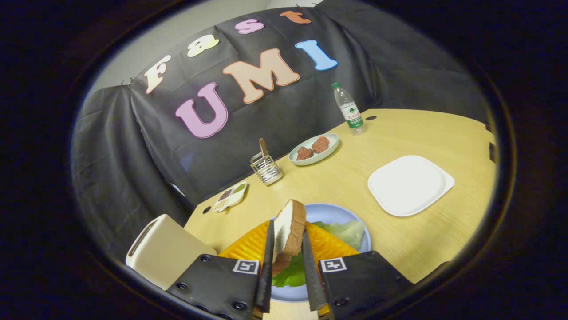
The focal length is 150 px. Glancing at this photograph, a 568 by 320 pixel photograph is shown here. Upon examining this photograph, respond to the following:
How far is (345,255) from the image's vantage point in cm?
7.5

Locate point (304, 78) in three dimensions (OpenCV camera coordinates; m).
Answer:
(0.100, -0.611, 0.730)

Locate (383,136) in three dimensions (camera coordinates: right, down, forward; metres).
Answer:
(0.307, -0.108, 0.390)

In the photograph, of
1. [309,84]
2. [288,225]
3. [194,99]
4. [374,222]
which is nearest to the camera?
[288,225]

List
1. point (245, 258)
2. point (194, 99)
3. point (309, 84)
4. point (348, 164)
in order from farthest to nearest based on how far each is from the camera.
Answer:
point (309, 84) > point (194, 99) > point (348, 164) > point (245, 258)

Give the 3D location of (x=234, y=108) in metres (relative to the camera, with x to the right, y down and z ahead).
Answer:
(-0.296, -0.361, 0.709)

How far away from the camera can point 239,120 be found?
0.74 meters

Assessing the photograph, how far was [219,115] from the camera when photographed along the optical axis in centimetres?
70.3

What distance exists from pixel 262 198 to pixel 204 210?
1.229 feet

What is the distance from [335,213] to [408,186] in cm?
14.6

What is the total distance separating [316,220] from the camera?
224 mm

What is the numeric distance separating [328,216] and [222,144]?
0.73m

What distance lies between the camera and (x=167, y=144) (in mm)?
660

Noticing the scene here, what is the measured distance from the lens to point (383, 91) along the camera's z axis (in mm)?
816

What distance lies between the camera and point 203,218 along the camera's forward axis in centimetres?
49.4

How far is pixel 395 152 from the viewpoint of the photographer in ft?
0.96

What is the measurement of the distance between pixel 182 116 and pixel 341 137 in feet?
2.86

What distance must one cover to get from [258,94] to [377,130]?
63.4 centimetres

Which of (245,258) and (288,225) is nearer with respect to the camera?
(245,258)

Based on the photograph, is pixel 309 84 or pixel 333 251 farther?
pixel 309 84

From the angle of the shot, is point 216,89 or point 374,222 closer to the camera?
point 374,222

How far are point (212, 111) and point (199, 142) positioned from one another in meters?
0.21

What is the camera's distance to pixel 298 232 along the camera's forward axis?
0.366 feet
